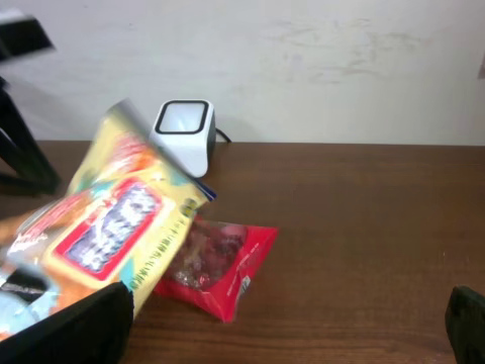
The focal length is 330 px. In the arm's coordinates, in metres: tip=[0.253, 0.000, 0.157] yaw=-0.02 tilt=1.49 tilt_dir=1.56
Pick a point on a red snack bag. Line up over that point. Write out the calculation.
Red snack bag: pixel (217, 261)
Where the gripper would land: below the image
Offset right in the image ≈ -0.065 m
Offset up in the image ≈ 0.157 m
Image right, in the arm's axes = (cos(yaw), sin(yaw)) = (cos(-0.02), sin(-0.02)) = (1.000, -0.020)
Image up, in the arm's axes = (-sin(yaw), cos(yaw)) = (0.020, 1.000)
Move = offset right × image right + offset up × image up = -0.065 × (1.000, -0.020) + 0.157 × (0.020, 1.000) = (-0.062, 0.158) m
Target = tip + move = (0.253, 0.000) + (-0.062, 0.158) = (0.191, 0.158) m
Length of the move = √((-0.062)² + 0.158²) = 0.170 m
Lined up before the move (within 0.02 m)? 0.170 ≥ 0.02, so no
